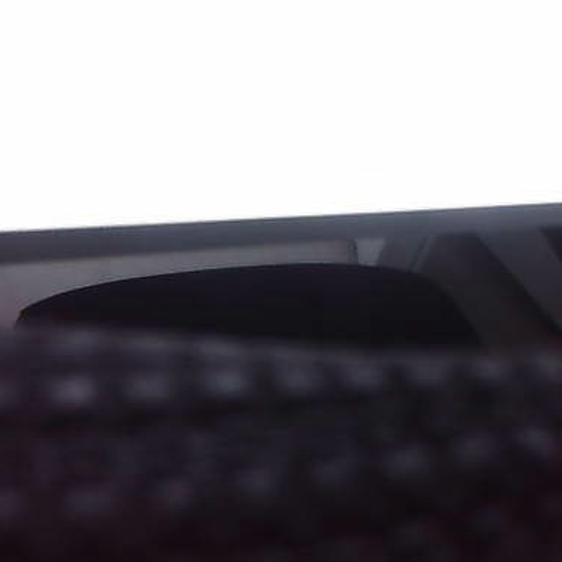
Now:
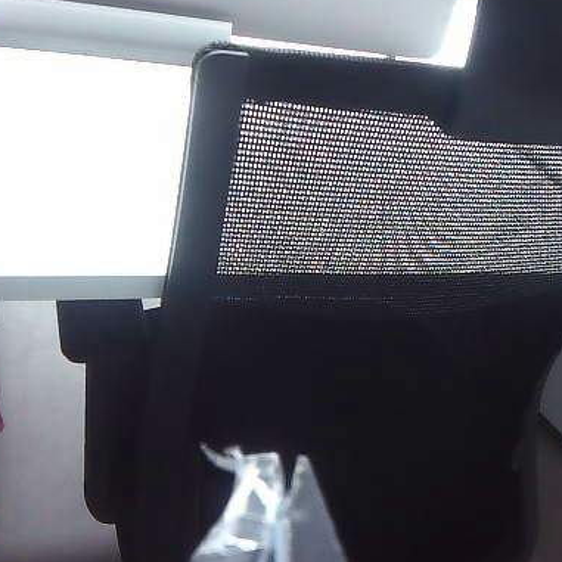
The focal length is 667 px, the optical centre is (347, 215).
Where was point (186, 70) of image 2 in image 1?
out of view
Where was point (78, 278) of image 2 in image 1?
out of view
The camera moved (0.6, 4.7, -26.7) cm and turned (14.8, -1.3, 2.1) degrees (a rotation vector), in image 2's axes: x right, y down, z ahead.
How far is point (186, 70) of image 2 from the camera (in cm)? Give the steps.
Same point in image 1: out of view, so can't triangulate
Depth by eye ≈ 102.2 cm
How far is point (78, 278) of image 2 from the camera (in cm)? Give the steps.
Same point in image 1: out of view, so can't triangulate
Depth by eye ≈ 53.8 cm
